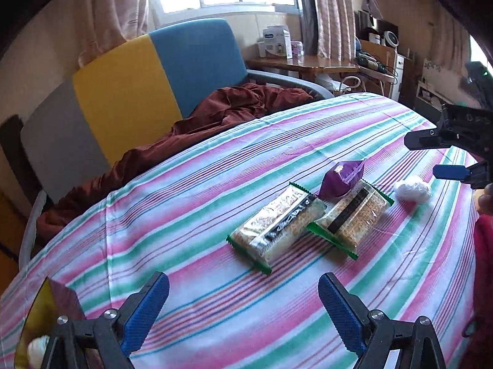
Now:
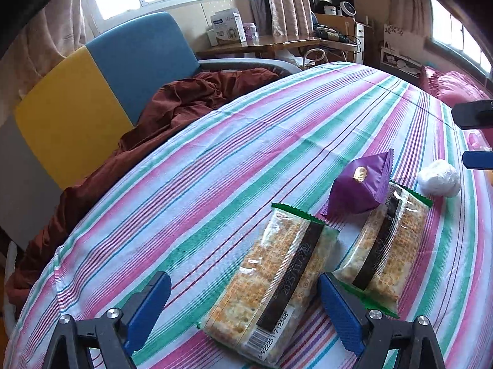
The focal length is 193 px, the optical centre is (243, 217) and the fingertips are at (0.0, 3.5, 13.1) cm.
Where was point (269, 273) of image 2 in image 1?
[278, 213]
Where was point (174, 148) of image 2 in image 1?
[225, 140]
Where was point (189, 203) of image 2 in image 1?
[233, 174]
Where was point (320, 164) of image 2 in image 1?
[323, 167]
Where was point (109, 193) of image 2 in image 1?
[170, 159]
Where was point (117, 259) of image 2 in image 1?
[174, 200]
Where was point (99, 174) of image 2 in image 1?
[162, 145]
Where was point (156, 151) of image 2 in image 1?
[210, 139]
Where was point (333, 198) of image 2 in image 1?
[324, 185]
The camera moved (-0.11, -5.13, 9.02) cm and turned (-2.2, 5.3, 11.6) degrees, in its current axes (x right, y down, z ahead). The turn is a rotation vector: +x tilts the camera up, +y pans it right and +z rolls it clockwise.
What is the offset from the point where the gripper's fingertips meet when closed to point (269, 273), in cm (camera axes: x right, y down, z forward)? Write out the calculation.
In image 1: (278, 213)
Lens distortion: small
With the camera's turn undone = (278, 213) rotated by (2.2, -5.3, -11.6) degrees = (258, 201)
Parallax in y = 201 − 273 = -72 px
Pixels from centre = 201 − 217 = -16 px
Depth = (focal length × move down − pixels from centre × move ahead) / parallax = (193 × (-5.13) − (-16) × 9.02) / (-72) = (-990.09 − (-144.32)) / (-72) = -845.77 / (-72) = 11.7 cm
Right of the camera = (x − centre x) × depth / focal length = (269 − 243) × 11.7 / 193 = 1.6 cm
Down from the camera = (y − centre y) × depth / focal length = (273 − 217) × 11.7 / 193 = 3.4 cm
From the fingertips = (right, down, depth) − fingertips = (1.6, 3.4, 11.7) − (0.0, 3.5, 13.1) = (1.6, -0.1, -1.4) cm
Between the fingers? yes
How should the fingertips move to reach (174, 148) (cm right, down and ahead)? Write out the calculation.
In image 1: (225, 140)
Lens distortion: too large to triangulate
Depth ≈ 23.0 cm
Right of the camera ≈ -9.1 cm
Down from the camera ≈ -9.0 cm
From the fingertips = (right, down, depth) − fingertips = (-9.1, -9.0, 23.0) − (0.0, 3.5, 13.1) = (-9.1, -12.5, 9.9) cm
Between the fingers? no
